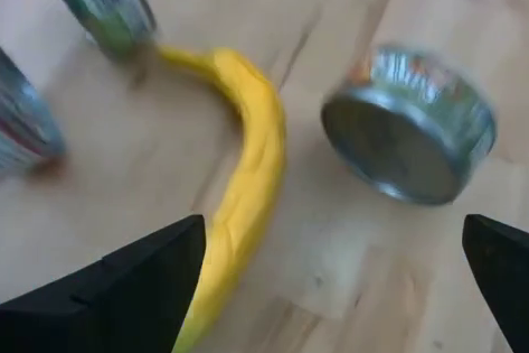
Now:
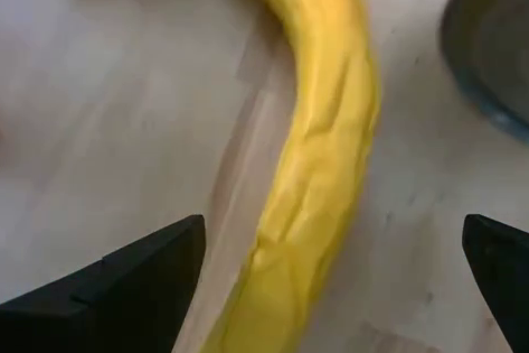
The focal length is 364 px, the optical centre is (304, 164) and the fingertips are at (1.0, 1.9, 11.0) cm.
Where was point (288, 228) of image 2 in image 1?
[229, 217]
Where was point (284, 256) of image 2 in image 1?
[225, 231]
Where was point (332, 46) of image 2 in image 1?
[260, 128]
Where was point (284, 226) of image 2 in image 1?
[227, 217]
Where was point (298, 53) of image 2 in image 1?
[244, 131]
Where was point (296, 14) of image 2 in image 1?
[245, 112]
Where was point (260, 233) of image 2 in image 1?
[214, 220]
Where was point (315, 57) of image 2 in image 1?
[251, 132]
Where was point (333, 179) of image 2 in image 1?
[255, 194]
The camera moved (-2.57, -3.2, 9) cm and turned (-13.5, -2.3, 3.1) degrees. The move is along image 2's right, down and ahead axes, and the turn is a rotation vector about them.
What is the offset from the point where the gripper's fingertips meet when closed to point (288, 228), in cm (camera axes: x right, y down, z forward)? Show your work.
Match in image 1: (229, 217)
Lens distortion: small
With the camera's turn undone = (229, 217) rotated by (13.5, 2.3, -3.1) degrees = (245, 134)
Parallax in y = 134 - 228 = -94 px
Pixels from centre = 134 - 164 = -30 px
Depth = (focal length × move down - pixels from centre × move ahead) / parallax = (364 × (-3.2) - (-30) × 9) / (-94) = (-1164.8 - (-270)) / (-94) = -894.8 / (-94) = 9.5 cm
Right of the camera = (x - centre x) × depth / focal length = (288 - 304) × 9.5 / 364 = -0.4 cm
Down from the camera = (y - centre y) × depth / focal length = (228 - 164) × 9.5 / 364 = 1.7 cm
From the fingertips = (right, down, depth) - fingertips = (-0.4, 1.7, 9.5) - (1.0, 1.9, 11.0) = (-1.4, -0.2, -1.5) cm
If I closed now, would that point be between the fingertips? yes
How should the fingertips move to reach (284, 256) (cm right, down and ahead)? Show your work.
Match in image 1: (225, 231)
Lens distortion: small
With the camera's turn undone = (225, 231) rotated by (13.5, 2.3, -3.1) degrees = (243, 148)
Parallax in y = 148 - 256 = -108 px
Pixels from centre = 148 - 164 = -16 px
Depth = (focal length × move down - pixels from centre × move ahead) / parallax = (364 × (-3.2) - (-16) × 9) / (-108) = (-1164.8 - (-144)) / (-108) = -1020.8 / (-108) = 9.5 cm
Right of the camera = (x - centre x) × depth / focal length = (284 - 304) × 9.5 / 364 = -0.5 cm
Down from the camera = (y - centre y) × depth / focal length = (256 - 164) × 9.5 / 364 = 2.4 cm
From the fingertips = (right, down, depth) - fingertips = (-0.5, 2.4, 9.5) - (1.0, 1.9, 11.0) = (-1.5, 0.5, -1.5) cm
If I closed now, would that point be between the fingertips? yes
